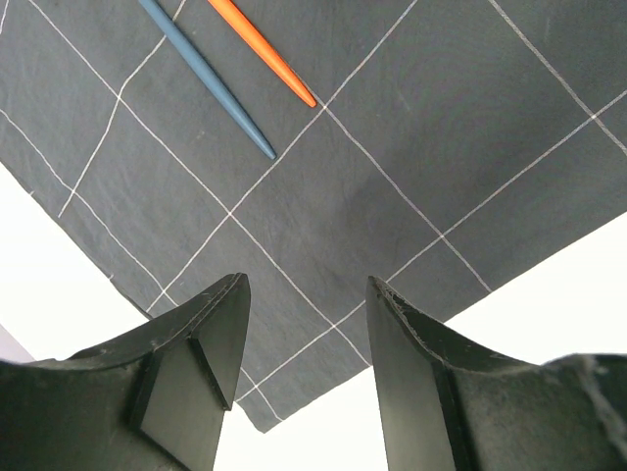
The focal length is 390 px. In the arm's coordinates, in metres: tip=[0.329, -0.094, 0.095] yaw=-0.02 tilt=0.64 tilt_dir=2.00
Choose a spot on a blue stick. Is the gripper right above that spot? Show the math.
Blue stick: pixel (172, 33)
Going straight down, the gripper lands at: (354, 226)
Error right in the image: about -0.106 m
Error up in the image: about 0.105 m
Image right, in the arm's axes = (cos(yaw), sin(yaw)) = (cos(-0.02), sin(-0.02)) = (1.000, -0.020)
Image up, in the arm's axes = (-sin(yaw), cos(yaw)) = (0.020, 1.000)
Move = error right * image right + error up * image up = -0.106 * (1.000, -0.020) + 0.105 * (0.020, 1.000) = (-0.104, 0.107) m
Target = tip + move = (0.329, -0.094) + (-0.104, 0.107) = (0.225, 0.013) m
Length of the move = sqrt((-0.104)^2 + 0.107^2) = 0.149 m
Lined up (within 0.02 m)? 0.149 >= 0.02, so no
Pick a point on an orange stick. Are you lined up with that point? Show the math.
Orange stick: pixel (284, 71)
Going straight down, the gripper lands at: (354, 226)
Error right in the image: about -0.040 m
Error up in the image: about 0.083 m
Image right, in the arm's axes = (cos(yaw), sin(yaw)) = (cos(-0.02), sin(-0.02)) = (1.000, -0.020)
Image up, in the arm's axes = (-sin(yaw), cos(yaw)) = (0.020, 1.000)
Move = error right * image right + error up * image up = -0.040 * (1.000, -0.020) + 0.083 * (0.020, 1.000) = (-0.038, 0.084) m
Target = tip + move = (0.329, -0.094) + (-0.038, 0.084) = (0.291, -0.010) m
Length of the move = sqrt((-0.038)^2 + 0.084^2) = 0.092 m
Lined up (within 0.02 m)? 0.092 >= 0.02, so no
